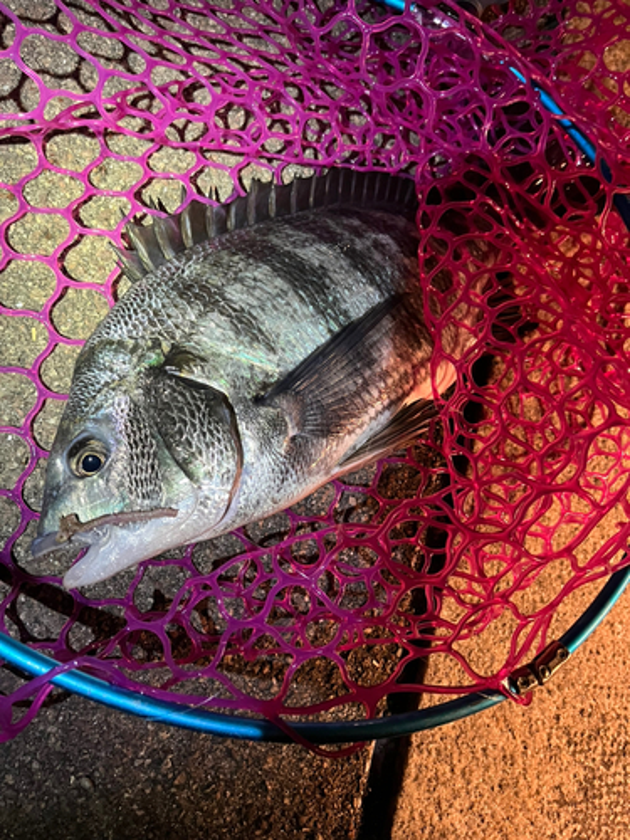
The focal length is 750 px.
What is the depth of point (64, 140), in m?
0.61
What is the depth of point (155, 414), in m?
0.45
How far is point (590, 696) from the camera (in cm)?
65.6
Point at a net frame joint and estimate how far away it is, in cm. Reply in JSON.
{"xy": [538, 669], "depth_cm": 47.9}
